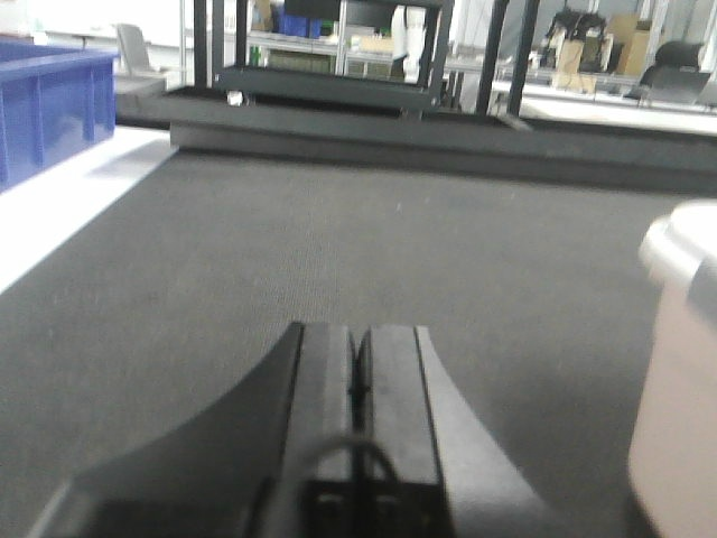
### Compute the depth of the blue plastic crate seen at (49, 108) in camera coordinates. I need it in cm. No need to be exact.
81 cm

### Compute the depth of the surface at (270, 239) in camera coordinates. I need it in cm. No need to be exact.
61 cm

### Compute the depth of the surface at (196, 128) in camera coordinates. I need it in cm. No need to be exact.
95 cm

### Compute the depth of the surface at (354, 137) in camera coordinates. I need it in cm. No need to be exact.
94 cm

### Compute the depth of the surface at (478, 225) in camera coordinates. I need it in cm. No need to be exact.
71 cm

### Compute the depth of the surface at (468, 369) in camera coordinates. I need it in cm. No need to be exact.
41 cm

